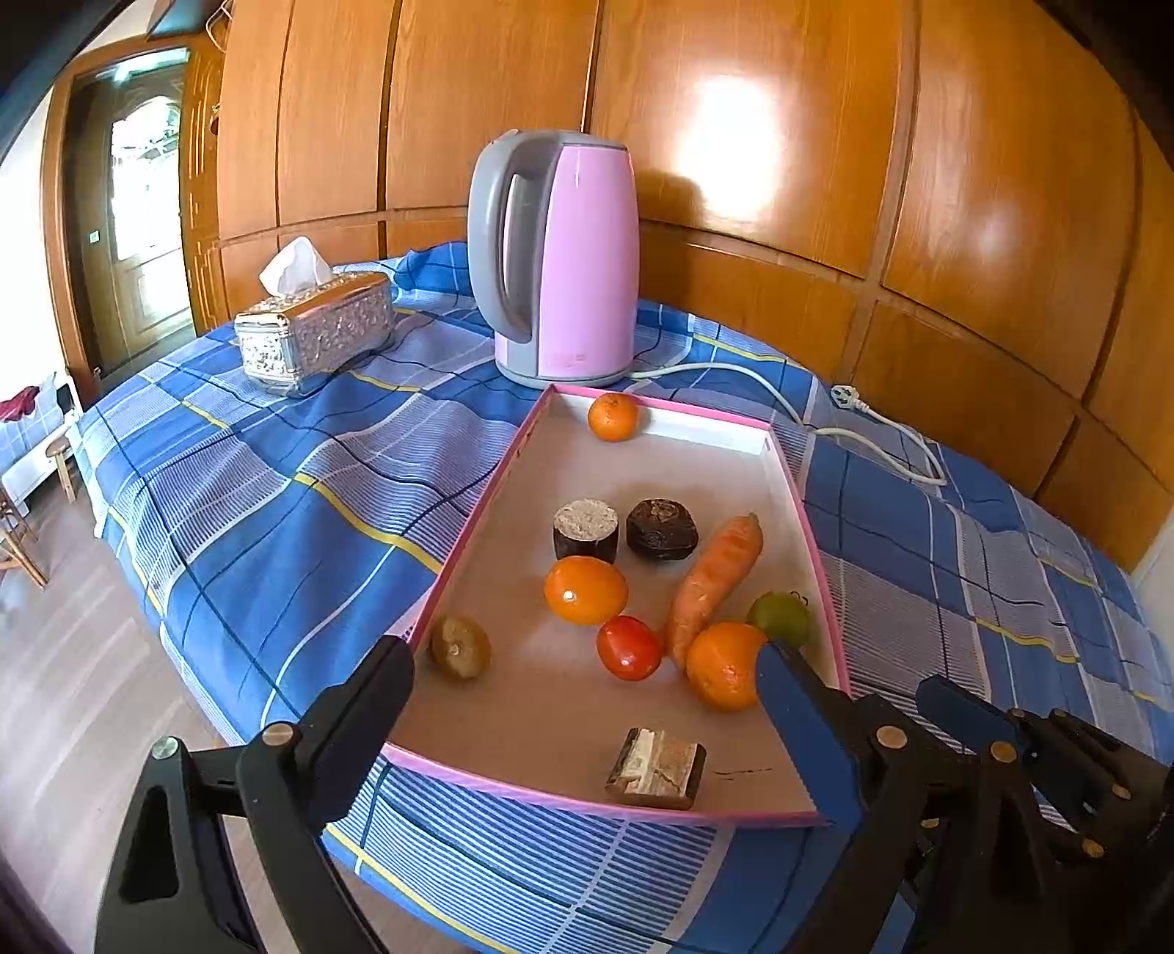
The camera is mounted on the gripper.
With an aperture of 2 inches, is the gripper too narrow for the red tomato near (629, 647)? No
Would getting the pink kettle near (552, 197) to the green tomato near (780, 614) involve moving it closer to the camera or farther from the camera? Closer
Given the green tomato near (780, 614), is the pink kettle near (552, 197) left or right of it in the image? Left
